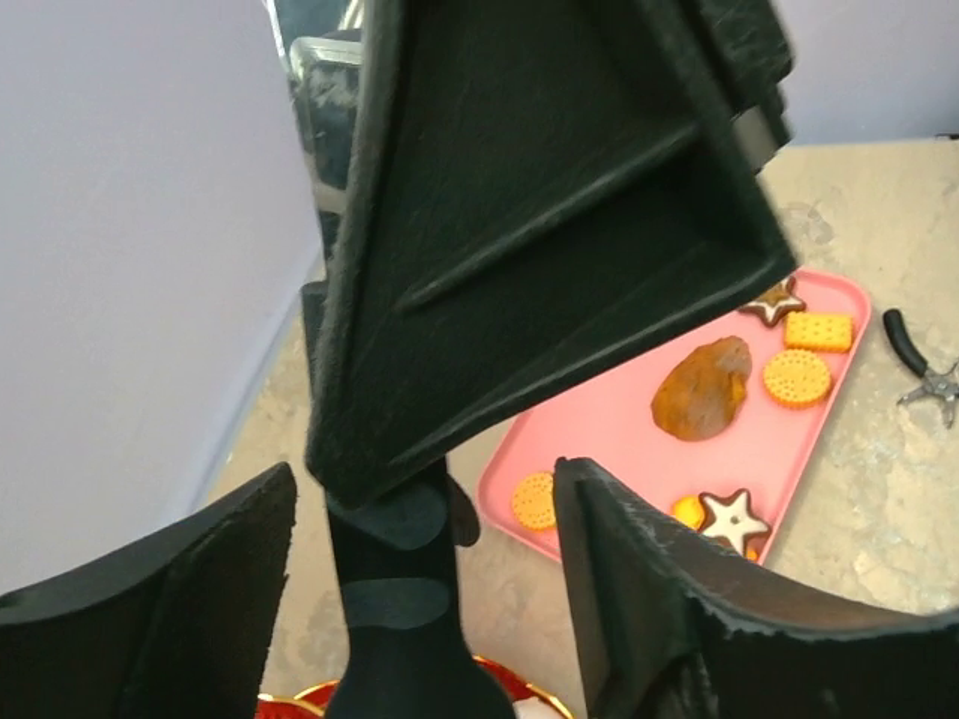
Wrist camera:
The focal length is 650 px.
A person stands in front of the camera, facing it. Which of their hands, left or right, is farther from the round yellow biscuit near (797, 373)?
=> right
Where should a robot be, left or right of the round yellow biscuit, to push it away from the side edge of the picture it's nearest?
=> right
